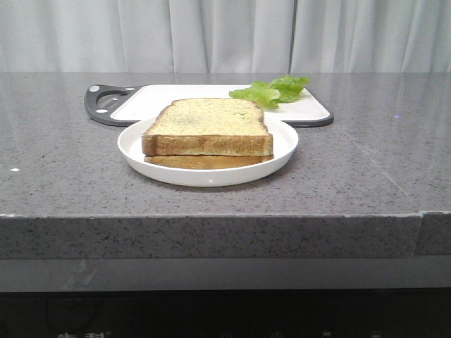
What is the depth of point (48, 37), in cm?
82.6
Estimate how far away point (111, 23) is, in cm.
80.5
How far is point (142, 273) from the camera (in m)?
0.30
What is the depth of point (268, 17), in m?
0.79
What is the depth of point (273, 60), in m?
0.83
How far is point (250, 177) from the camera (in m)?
0.29
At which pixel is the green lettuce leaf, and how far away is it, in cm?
(286, 88), 54.7 cm
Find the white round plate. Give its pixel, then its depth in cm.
(130, 136), 37.7 cm
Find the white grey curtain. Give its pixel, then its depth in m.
(37, 36), 0.819 m
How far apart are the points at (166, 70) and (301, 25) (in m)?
0.34
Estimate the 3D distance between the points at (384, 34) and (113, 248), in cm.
85.0
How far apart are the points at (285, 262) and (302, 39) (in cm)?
65.3
